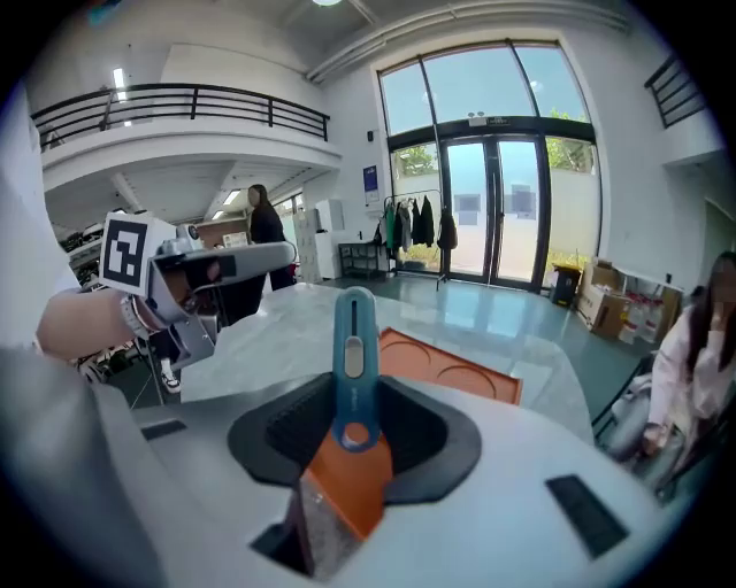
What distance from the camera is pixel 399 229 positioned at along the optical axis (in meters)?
2.66

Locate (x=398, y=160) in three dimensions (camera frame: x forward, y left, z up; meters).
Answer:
(2.678, -0.700, 2.455)

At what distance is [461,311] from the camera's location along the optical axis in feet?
6.37

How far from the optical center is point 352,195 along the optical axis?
318.4 cm

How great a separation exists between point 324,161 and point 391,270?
249.8 cm

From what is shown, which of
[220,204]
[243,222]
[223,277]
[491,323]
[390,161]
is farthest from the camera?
[243,222]

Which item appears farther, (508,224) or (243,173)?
(243,173)

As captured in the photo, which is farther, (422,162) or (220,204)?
(220,204)

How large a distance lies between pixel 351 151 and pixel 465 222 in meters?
2.49

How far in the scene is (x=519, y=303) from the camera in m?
1.89

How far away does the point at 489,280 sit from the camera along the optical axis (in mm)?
2548

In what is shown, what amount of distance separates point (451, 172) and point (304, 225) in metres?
3.12

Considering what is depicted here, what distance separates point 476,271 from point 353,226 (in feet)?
8.15

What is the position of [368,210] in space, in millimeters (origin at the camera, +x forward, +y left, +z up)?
(3090, -158, 1580)

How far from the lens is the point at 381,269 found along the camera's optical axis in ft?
10.90

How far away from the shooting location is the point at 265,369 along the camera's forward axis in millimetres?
343

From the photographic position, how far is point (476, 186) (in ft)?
7.05

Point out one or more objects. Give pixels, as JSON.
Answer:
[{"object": "utility knife", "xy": [353, 334]}]
